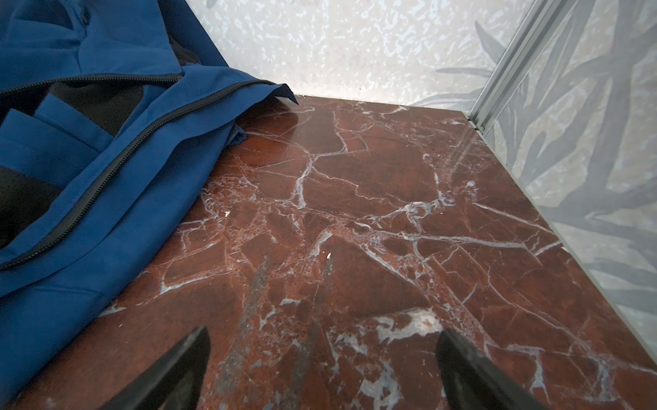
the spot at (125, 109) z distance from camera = 8 inches
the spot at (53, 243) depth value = 6 inches
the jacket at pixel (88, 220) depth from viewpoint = 6 inches
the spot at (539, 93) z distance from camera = 14 inches
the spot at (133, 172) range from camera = 7 inches
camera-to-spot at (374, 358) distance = 6 inches
